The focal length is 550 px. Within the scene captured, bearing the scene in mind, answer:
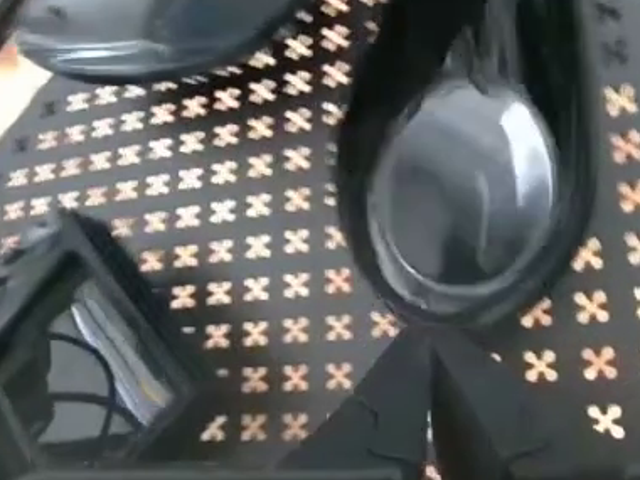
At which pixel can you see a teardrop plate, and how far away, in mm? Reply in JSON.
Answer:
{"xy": [464, 186], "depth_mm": 111}

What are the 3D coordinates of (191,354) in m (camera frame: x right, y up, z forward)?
(-0.029, -0.026, 0.127)

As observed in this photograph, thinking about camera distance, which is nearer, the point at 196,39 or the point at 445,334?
the point at 445,334

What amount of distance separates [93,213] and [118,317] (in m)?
0.049

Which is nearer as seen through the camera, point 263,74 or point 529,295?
point 529,295

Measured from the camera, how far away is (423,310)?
112 mm

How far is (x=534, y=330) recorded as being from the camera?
111 mm

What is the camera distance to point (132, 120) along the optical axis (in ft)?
0.580

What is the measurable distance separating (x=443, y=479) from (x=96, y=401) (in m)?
0.087

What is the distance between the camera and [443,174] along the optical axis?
0.113m

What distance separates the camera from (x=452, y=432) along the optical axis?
0.081 m

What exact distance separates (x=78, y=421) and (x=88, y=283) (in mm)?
33

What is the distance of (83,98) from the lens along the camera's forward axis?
0.618 feet

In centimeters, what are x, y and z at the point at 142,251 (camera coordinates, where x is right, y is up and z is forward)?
(-5.0, -0.4, 16.2)

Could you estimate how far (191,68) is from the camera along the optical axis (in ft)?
0.446

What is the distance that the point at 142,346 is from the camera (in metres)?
0.132

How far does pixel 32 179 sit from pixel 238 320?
0.094 meters

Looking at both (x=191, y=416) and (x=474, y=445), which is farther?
(x=191, y=416)
